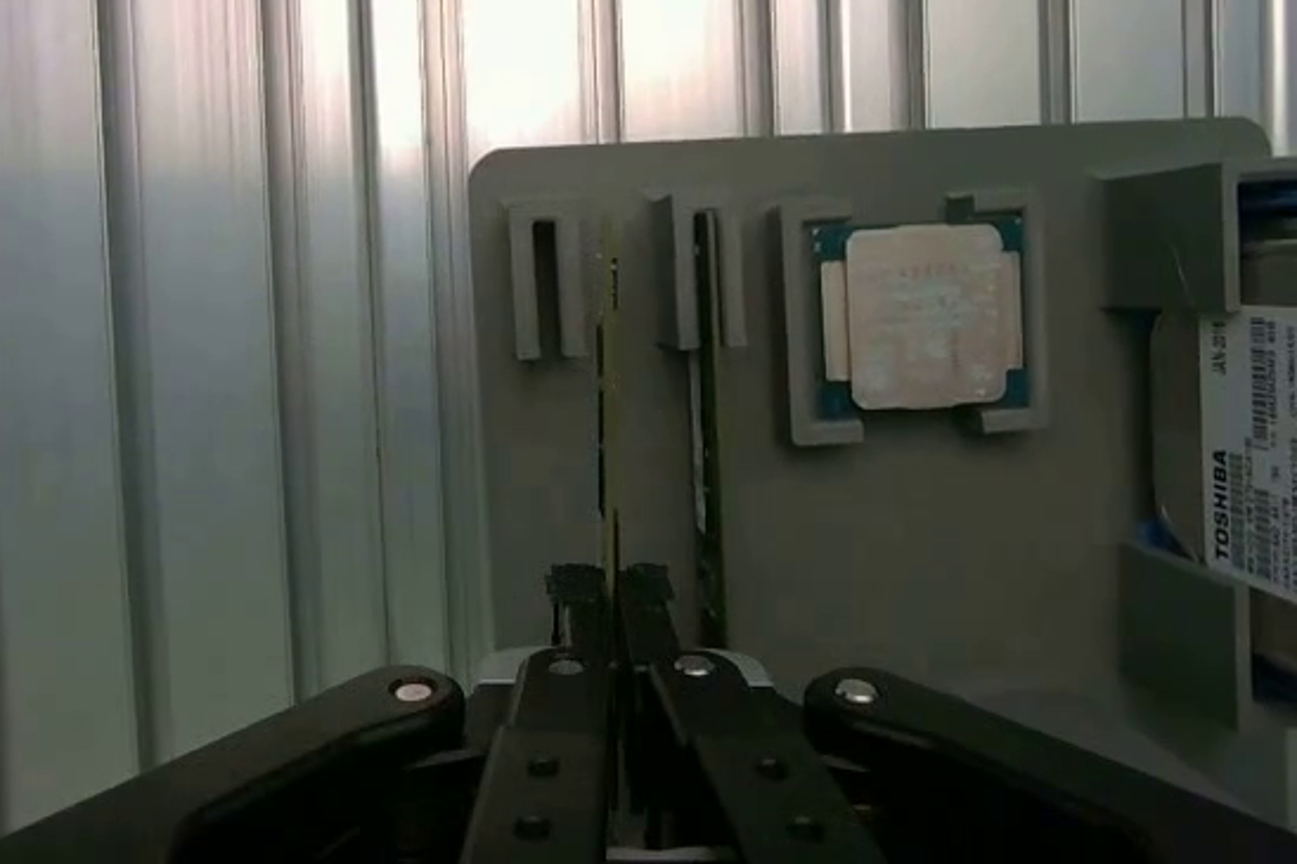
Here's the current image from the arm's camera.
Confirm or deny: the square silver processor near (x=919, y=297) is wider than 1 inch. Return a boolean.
True

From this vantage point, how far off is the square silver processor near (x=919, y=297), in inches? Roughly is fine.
9

